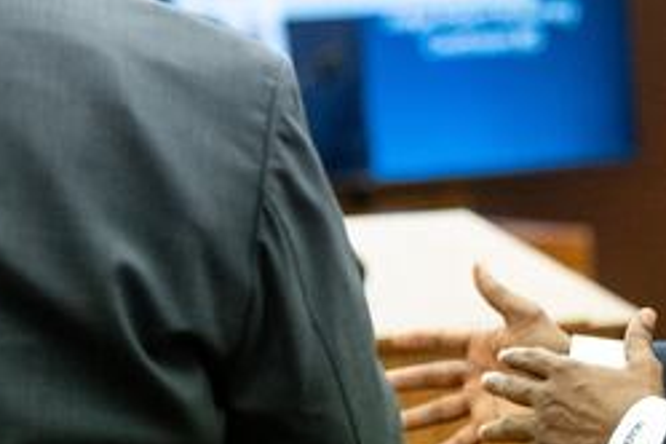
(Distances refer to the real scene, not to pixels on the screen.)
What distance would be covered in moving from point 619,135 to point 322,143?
3.69 ft

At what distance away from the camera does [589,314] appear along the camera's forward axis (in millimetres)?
5029

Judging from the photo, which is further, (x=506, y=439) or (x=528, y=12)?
(x=528, y=12)

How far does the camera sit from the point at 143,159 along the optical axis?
3.12 meters

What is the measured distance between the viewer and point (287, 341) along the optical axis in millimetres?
3178

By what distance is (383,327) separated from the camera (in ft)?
16.0

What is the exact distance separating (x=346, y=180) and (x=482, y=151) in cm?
53

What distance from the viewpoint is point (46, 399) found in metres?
3.07

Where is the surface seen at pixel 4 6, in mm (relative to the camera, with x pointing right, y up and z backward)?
(-215, 141, -3143)

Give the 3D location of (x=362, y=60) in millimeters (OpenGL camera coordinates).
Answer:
(68, 373, -11074)

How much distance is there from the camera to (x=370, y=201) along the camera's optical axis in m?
11.4

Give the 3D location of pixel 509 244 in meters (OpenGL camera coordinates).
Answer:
(0.21, -0.03, -5.64)

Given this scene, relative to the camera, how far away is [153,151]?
3.12 m

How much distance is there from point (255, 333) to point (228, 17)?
7553 millimetres

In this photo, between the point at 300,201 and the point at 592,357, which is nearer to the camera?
the point at 300,201

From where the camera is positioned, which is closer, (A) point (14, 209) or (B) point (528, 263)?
(A) point (14, 209)

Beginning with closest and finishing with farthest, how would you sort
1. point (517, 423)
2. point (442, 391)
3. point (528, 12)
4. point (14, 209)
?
1. point (14, 209)
2. point (517, 423)
3. point (442, 391)
4. point (528, 12)

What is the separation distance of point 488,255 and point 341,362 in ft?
7.84

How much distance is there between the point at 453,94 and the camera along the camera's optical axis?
1133cm

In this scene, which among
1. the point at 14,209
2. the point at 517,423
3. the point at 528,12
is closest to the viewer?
the point at 14,209

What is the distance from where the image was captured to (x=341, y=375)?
3235 millimetres

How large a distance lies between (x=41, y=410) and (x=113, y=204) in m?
0.14

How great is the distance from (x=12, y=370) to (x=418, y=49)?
26.9 feet
